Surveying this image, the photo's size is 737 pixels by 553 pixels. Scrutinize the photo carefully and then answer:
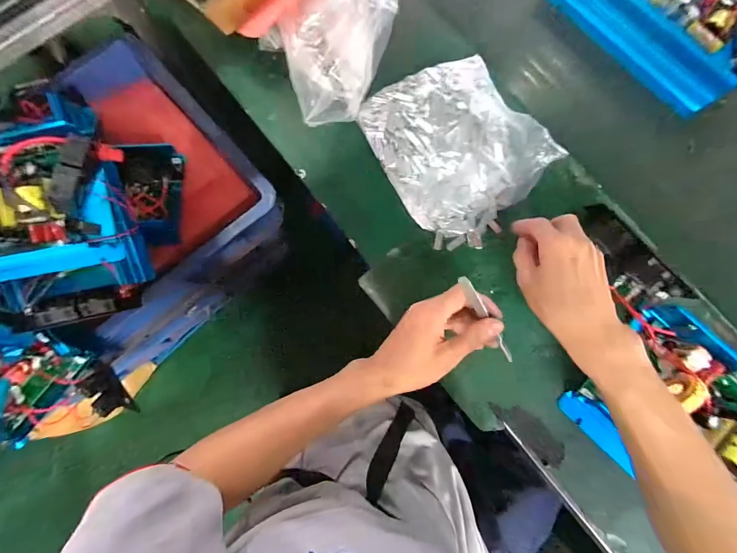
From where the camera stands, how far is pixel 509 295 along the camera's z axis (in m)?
0.39

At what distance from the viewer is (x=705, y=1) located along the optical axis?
421mm

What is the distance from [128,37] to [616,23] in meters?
0.76

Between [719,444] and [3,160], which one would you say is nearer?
[719,444]

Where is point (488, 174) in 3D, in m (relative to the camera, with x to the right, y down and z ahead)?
(0.147, -0.124, 0.405)

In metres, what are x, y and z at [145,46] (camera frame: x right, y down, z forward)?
(-0.396, -0.410, 0.597)

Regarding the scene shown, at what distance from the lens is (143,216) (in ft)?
1.67

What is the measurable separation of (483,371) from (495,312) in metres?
0.11

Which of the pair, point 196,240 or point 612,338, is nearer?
point 612,338

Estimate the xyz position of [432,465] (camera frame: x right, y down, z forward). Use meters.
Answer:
(0.085, 0.246, 0.435)

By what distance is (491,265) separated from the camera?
40.0 centimetres

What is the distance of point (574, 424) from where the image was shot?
374 mm

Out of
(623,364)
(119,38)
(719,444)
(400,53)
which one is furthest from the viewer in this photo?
(119,38)

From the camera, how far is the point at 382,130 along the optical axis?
0.40m

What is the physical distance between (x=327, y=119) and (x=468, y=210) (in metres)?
0.20

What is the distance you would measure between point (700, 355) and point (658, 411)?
0.458 feet

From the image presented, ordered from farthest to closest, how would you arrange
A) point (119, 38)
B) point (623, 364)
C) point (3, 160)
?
point (119, 38)
point (3, 160)
point (623, 364)

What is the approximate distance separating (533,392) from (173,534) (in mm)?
359

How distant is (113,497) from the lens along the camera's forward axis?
0.23 meters

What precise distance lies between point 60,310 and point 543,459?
627mm

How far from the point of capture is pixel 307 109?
1.224ft

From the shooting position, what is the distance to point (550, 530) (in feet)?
1.40

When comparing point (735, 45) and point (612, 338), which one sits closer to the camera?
point (612, 338)
